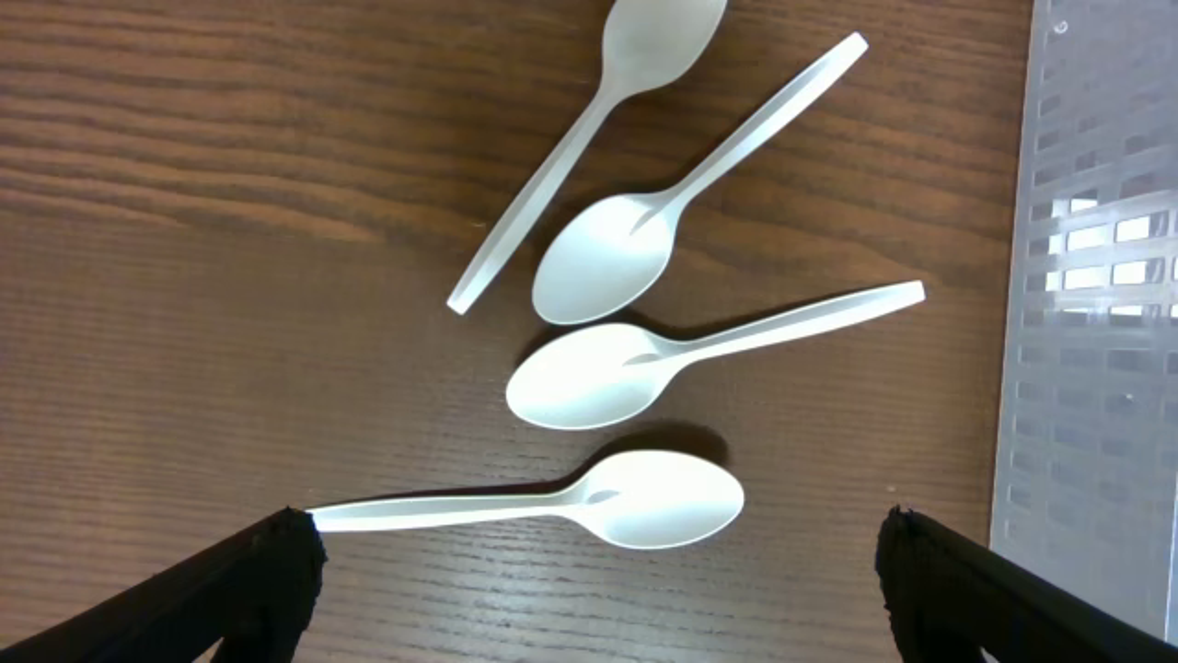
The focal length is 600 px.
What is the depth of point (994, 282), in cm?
23.9
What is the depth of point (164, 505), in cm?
22.8
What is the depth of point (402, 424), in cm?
23.1
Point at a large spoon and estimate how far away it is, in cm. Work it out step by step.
Location: (652, 500)
Opposite edges: (376, 500), (742, 500)
Span in pixels = 742 - 376 = 366 px
Actual span ≈ 14.0 cm
Depth = focal length * actual span / span in pixels = 600 * 14.0 / 366 = 23.0 cm
